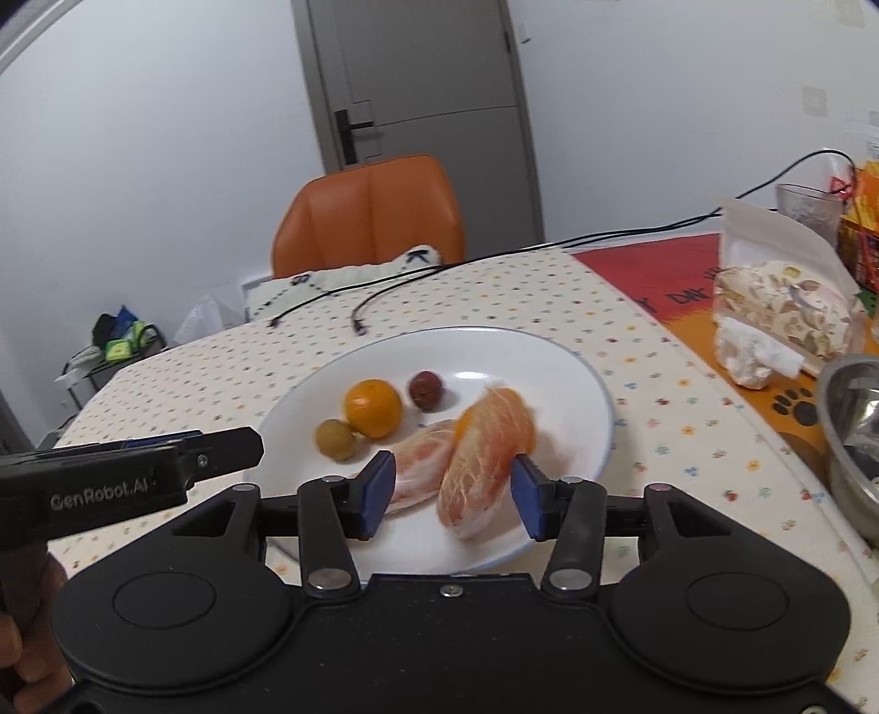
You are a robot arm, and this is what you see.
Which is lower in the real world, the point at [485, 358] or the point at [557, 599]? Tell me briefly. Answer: It's the point at [485, 358].
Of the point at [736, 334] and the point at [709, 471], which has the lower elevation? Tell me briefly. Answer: It's the point at [709, 471].
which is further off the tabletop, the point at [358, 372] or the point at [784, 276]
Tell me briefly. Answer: The point at [784, 276] is higher.
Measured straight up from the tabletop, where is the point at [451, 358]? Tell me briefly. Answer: It's 0.9 in up.
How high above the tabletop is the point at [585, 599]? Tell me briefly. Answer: It's 4.5 in up.
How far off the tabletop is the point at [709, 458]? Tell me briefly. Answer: Its height is 0.0 in.
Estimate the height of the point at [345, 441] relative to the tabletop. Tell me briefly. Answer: It's 0.8 in up.
